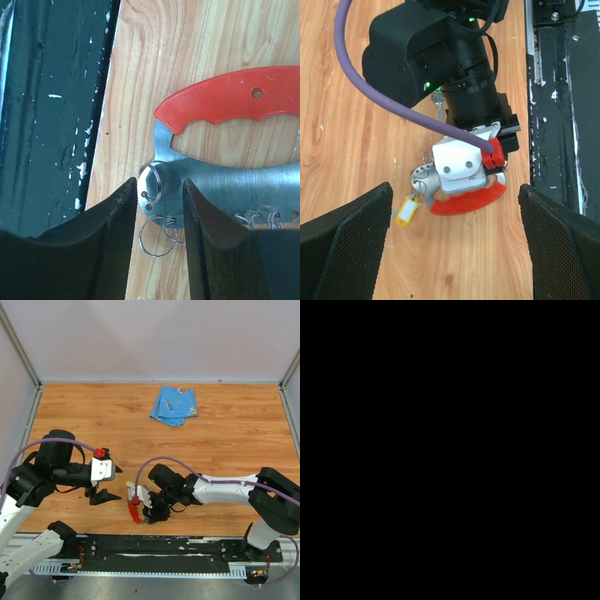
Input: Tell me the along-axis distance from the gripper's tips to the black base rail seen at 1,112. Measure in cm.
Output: 5.1 cm
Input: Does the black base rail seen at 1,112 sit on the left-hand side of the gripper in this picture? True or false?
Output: True
